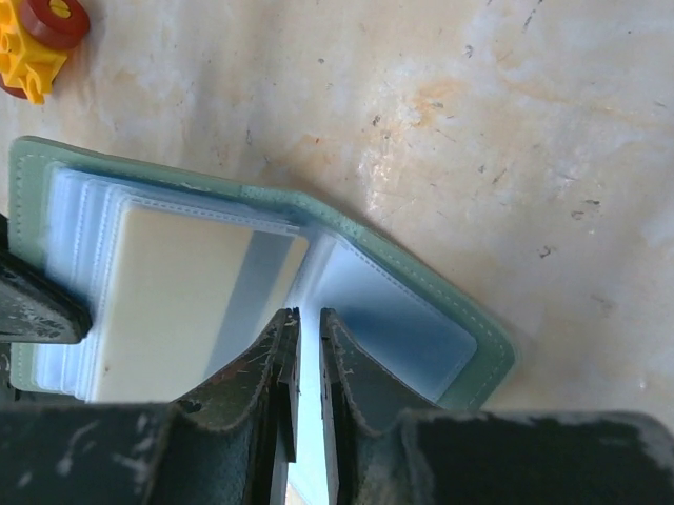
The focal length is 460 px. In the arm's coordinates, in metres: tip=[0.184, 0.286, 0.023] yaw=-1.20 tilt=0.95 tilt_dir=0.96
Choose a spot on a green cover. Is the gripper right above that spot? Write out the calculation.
Green cover: pixel (38, 155)
Going straight down, the gripper lands at: (317, 315)
Offset right in the picture ≈ -0.045 m
Offset up in the picture ≈ 0.050 m
Picture right, in the arm's axes = (cos(yaw), sin(yaw)) = (cos(-1.20), sin(-1.20)) = (0.362, -0.932)
Picture up, in the arm's axes = (-sin(yaw), cos(yaw)) = (0.932, 0.362)
Move = offset right × picture right + offset up × picture up = -0.045 × (0.362, -0.932) + 0.050 × (0.932, 0.362) = (0.030, 0.060) m
Target = tip + move = (0.184, 0.286) + (0.030, 0.060) = (0.214, 0.346) m
Distance to move = √(0.030² + 0.060²) = 0.067 m
Lined up (within 0.02 m)? 0.067 ≥ 0.02, so no
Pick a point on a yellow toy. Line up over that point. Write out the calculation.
Yellow toy: pixel (35, 28)
Going straight down, the gripper lands at: (317, 315)
Offset right in the picture ≈ -0.146 m
Offset up in the picture ≈ 0.116 m
Picture right, in the arm's axes = (cos(yaw), sin(yaw)) = (cos(-1.20), sin(-1.20)) = (0.362, -0.932)
Picture up, in the arm's axes = (-sin(yaw), cos(yaw)) = (0.932, 0.362)
Move = offset right × picture right + offset up × picture up = -0.146 × (0.362, -0.932) + 0.116 × (0.932, 0.362) = (0.055, 0.178) m
Target = tip + move = (0.184, 0.286) + (0.055, 0.178) = (0.239, 0.464) m
Distance to move = √(0.055² + 0.178²) = 0.186 m
Lined up already (within 0.02 m)? 0.186 ≥ 0.02, so no
